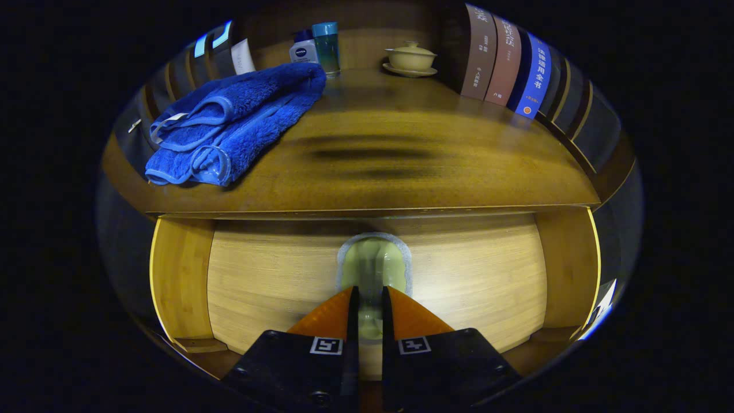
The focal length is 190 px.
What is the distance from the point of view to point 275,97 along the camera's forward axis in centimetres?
12.0

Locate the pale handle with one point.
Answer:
[374,266]

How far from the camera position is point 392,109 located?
0.144m

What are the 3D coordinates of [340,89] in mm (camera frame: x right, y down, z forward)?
(-32, -157, 177)

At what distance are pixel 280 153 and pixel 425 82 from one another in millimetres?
212

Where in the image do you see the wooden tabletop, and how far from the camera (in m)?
(402,165), 0.107 m

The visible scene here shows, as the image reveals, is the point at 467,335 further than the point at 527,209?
No

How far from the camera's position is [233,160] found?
94 millimetres

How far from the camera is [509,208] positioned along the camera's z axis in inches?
3.49

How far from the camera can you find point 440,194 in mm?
95

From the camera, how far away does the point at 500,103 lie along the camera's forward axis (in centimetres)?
16.8

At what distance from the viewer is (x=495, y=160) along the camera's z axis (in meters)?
0.109

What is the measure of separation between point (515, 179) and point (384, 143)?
0.314ft

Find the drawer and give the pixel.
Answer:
[275,281]

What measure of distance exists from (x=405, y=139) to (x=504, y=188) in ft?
0.248

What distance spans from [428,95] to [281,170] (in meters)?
0.174

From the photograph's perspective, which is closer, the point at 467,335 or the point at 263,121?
the point at 467,335

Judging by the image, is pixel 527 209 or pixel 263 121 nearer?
pixel 527 209

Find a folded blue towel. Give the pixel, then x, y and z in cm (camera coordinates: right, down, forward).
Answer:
[229, 127], at (-9.8, -6.6, 9.6)

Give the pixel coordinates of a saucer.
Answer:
(411, 73)

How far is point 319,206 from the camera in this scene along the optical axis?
0.095 m

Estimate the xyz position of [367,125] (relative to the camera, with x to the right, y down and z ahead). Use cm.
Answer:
(0.0, -7.0, 13.1)
